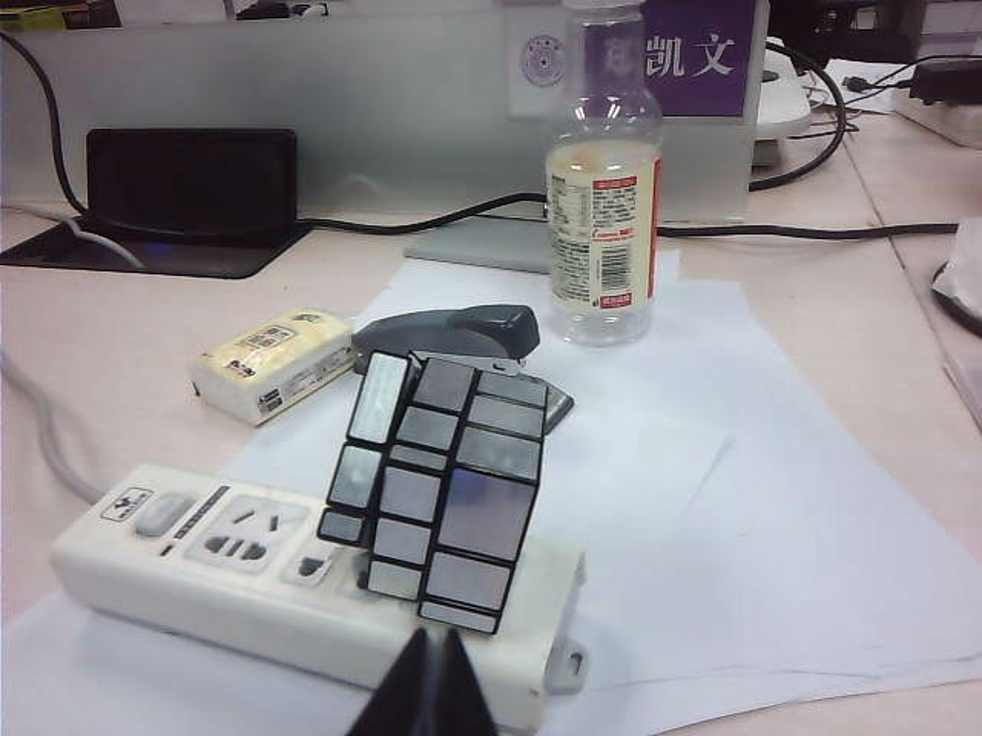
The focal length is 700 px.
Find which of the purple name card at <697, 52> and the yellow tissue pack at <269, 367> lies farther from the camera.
purple name card
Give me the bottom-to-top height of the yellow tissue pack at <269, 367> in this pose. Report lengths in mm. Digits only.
31
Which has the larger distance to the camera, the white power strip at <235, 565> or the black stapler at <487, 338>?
black stapler
